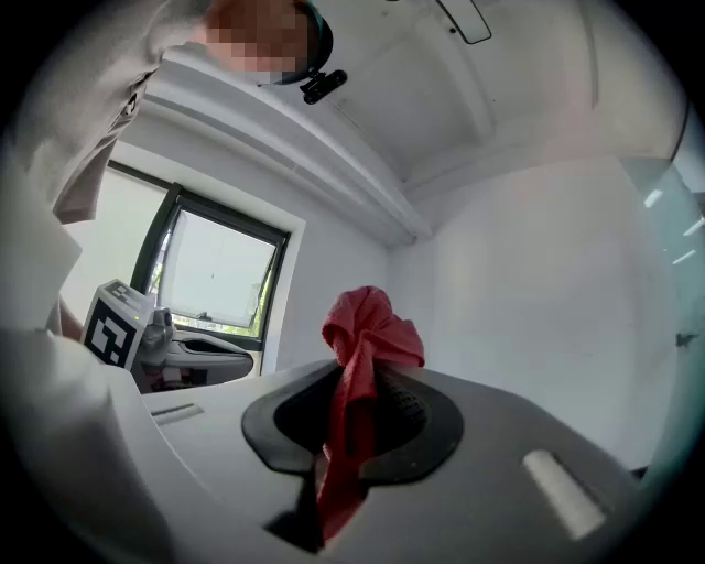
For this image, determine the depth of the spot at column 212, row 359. The spot at column 212, row 359 sits about 0.14 m away.
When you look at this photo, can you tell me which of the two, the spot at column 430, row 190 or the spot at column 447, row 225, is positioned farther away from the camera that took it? It's the spot at column 430, row 190.
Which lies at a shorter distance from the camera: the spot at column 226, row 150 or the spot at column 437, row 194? The spot at column 226, row 150, it seems.
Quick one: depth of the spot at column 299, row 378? Close to 0.07 m.
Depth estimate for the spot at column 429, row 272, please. That's 1.37 m.
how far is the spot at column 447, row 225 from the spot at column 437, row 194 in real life Somewhere around 0.41 m.
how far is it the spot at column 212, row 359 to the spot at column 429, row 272 Best guess: 1.49 m.
